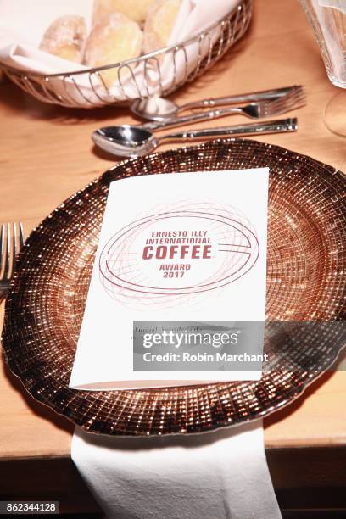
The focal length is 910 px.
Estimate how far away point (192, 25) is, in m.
0.87
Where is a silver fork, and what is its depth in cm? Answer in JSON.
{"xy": [244, 110], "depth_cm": 86.8}
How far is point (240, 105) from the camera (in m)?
0.89
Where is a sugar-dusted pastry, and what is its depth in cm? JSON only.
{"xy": [113, 44], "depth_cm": 89.5}
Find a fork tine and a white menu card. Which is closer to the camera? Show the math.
Fork tine: at (8, 252), depth: about 79.8 cm
White menu card: at (176, 283), depth: about 68.7 cm
Comparison: 68.7 < 79.8
Closer: white menu card
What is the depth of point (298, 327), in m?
0.65
